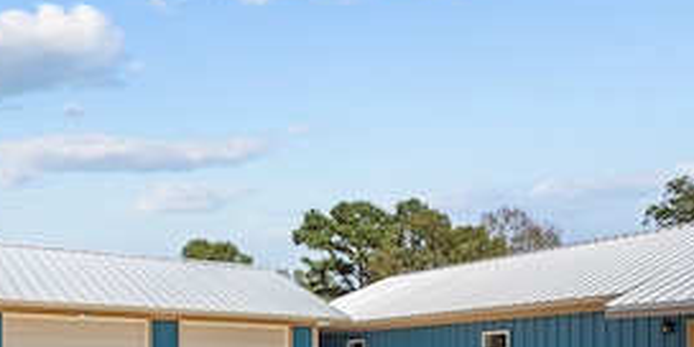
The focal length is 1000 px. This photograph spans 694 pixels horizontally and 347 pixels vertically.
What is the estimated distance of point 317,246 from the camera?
41739 mm

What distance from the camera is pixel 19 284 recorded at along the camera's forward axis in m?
18.2

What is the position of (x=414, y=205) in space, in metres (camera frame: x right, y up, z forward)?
(2.97, -1.43, 43.65)

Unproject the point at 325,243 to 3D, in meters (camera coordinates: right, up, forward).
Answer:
(-0.90, -2.96, 41.71)

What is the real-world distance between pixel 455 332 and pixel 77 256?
8.15 meters

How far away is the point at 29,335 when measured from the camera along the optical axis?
17840mm

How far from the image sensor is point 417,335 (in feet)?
70.4

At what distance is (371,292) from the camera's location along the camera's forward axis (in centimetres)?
2710

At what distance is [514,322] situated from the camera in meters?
18.7

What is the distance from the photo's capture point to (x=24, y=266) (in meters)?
19.5

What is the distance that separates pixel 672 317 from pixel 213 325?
30.6ft

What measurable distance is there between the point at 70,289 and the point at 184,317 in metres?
2.35

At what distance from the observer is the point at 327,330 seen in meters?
24.7

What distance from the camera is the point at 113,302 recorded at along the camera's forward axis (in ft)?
60.7

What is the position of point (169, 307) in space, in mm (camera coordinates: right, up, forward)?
(-3411, -2590, 19160)
